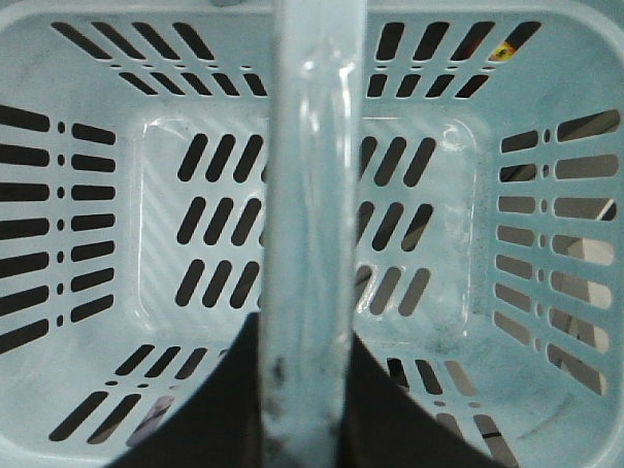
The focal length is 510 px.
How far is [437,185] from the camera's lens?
1.032 feet

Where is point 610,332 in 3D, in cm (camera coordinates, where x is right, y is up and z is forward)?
(11.3, -3.7, 20.0)

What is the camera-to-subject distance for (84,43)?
0.750 feet

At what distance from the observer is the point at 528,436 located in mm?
219

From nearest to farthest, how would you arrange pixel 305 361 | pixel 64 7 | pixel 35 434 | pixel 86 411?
1. pixel 305 361
2. pixel 64 7
3. pixel 35 434
4. pixel 86 411

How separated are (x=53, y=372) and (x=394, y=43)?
0.23m

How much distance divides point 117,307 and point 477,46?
25.2cm

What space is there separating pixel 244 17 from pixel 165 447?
0.17m

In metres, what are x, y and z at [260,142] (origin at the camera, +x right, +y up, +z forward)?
(-0.033, 0.058, 0.320)

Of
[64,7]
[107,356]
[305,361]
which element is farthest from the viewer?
[107,356]

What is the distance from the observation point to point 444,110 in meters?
0.31

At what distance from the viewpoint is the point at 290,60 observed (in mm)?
77

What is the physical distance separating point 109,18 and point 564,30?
17.9cm

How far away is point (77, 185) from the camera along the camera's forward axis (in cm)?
27.9

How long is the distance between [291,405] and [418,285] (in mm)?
257

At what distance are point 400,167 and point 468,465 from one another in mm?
263

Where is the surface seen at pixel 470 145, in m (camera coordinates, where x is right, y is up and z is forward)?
(0.096, 0.053, 0.311)

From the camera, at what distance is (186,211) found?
1.071 feet

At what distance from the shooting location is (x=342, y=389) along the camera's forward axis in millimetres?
74

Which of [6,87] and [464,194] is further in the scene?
[464,194]

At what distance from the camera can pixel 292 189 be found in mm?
79

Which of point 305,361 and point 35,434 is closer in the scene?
point 305,361

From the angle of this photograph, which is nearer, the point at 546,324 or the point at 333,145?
the point at 333,145
